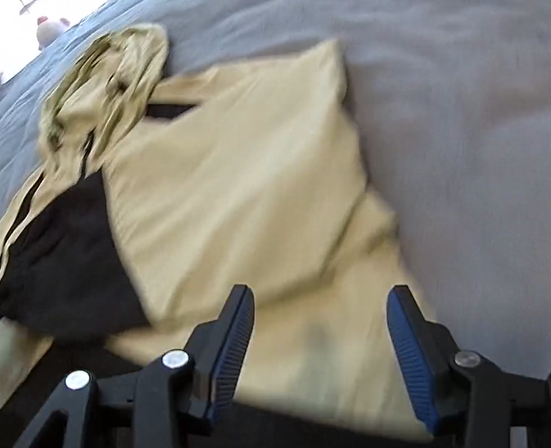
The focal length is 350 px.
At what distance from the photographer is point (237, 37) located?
37.8cm

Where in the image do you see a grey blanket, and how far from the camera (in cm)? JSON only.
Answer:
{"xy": [543, 96], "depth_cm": 18.7}

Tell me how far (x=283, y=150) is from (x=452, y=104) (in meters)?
0.132

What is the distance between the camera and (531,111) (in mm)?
188

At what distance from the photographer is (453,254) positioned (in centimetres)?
17.3

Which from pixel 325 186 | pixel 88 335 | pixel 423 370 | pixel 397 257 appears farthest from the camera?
pixel 88 335

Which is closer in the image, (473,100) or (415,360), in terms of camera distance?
(415,360)

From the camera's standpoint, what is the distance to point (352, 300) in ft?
0.583

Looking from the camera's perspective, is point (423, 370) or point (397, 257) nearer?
point (423, 370)

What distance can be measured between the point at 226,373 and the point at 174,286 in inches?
6.23

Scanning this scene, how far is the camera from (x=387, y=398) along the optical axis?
0.143m

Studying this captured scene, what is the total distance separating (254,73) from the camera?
31.9 cm

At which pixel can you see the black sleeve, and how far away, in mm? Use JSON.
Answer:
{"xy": [77, 266], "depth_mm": 284}

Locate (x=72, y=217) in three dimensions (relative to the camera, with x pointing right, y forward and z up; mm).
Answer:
(-219, 324, 4)

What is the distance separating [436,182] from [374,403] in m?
0.137

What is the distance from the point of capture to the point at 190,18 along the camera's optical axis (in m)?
0.467

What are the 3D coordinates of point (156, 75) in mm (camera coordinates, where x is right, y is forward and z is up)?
(-147, 367, 173)

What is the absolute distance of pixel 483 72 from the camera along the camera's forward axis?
0.722ft

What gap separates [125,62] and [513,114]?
462mm
